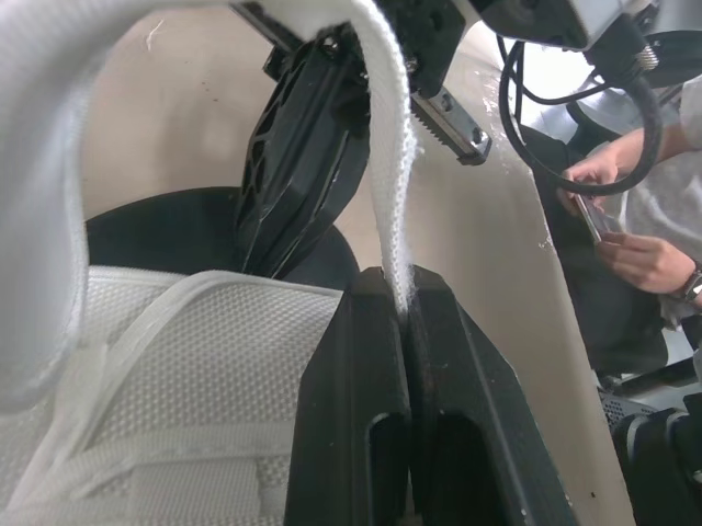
measured depth of the point at (210, 373) - 9 centimetres
Euclidean distance the point at (106, 444) to the point at (438, 412) - 6 centimetres
the point at (626, 224) ↔ the point at (210, 373) distance - 94 centimetres
range offset the point at (626, 224) behind the point at (27, 462) - 77 centimetres
nearest pick (the point at (106, 444), the point at (301, 341)) - The point at (106, 444)
lens-to-point at (438, 412) distance - 6 centimetres
